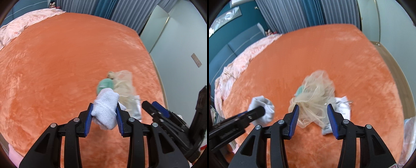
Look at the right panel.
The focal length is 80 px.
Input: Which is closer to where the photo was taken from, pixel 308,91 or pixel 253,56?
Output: pixel 308,91
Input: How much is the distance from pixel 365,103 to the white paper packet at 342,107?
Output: 83 millimeters
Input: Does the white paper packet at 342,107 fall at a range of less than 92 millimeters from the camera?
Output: no
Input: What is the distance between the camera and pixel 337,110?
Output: 194 millimeters
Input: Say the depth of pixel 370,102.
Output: 207 millimeters
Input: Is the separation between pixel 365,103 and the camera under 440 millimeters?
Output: yes
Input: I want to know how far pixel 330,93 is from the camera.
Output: 210 millimeters
